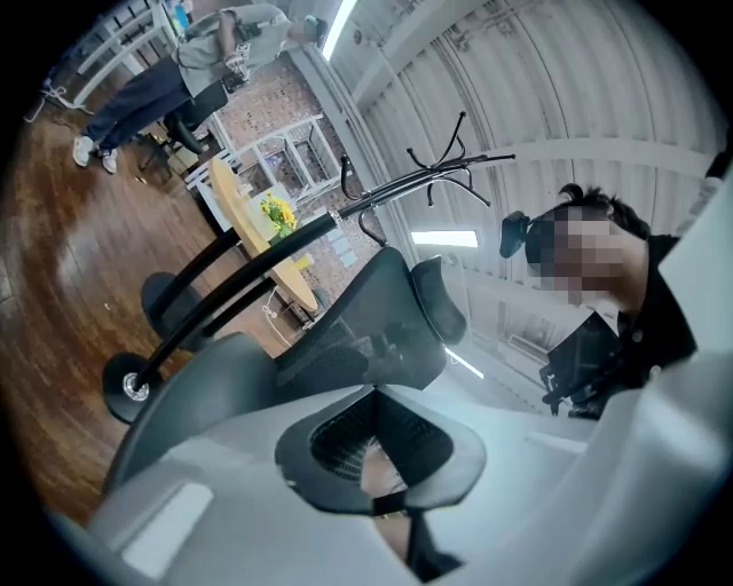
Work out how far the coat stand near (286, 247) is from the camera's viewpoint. 0.372 metres
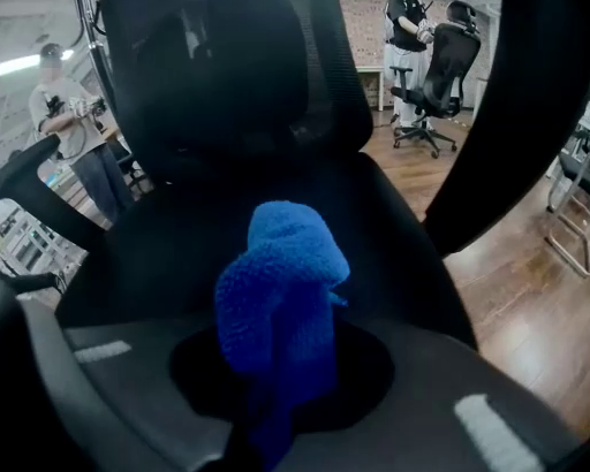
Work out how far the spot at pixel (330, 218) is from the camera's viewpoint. 0.182 metres
